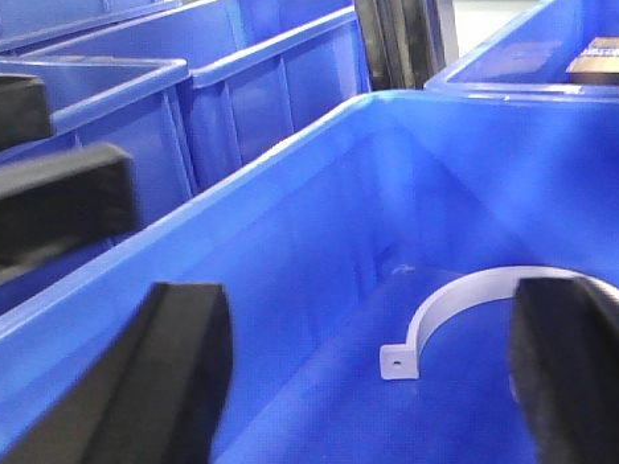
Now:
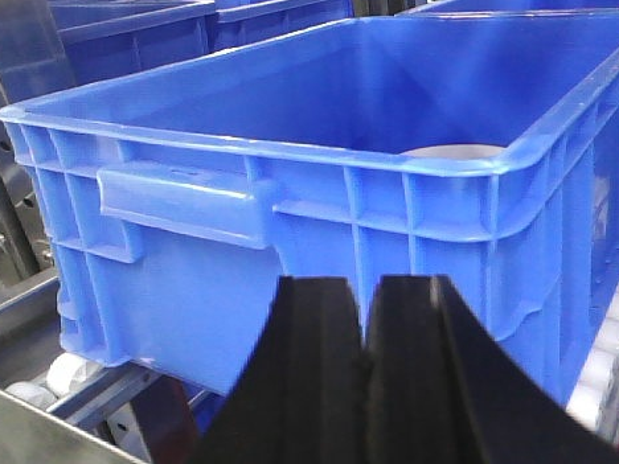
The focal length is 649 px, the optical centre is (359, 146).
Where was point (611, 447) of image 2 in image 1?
on the gripper
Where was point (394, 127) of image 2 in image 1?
[431, 234]
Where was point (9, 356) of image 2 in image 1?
out of view
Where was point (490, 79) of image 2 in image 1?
[565, 186]
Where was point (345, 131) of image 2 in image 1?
[366, 247]
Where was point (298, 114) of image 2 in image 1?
[300, 254]
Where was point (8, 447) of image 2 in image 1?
out of view
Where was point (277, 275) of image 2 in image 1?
out of view
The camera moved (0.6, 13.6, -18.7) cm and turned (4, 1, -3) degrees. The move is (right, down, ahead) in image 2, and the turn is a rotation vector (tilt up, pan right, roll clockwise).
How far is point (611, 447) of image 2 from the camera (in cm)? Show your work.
Match in image 1: it moves with the camera, so can't triangulate
Depth by eye: about 7.1 cm
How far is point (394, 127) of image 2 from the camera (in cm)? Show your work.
Match in image 1: (431, 234)
Lens distortion: small
With the camera's turn undone = (431, 234) rotated by (-4, -1, 3) degrees = (414, 284)
Parallax in y = 284 - 127 = 157 px
Pixels from centre = 284 - 146 = 138 px
Depth = (focal length * move down - pixels from centre * move ahead) / parallax = (649 * 13.6 - 138 * (-18.7)) / 157 = (8826.4 - (-2580.6)) / 157 = 11407 / 157 = 72.7 cm
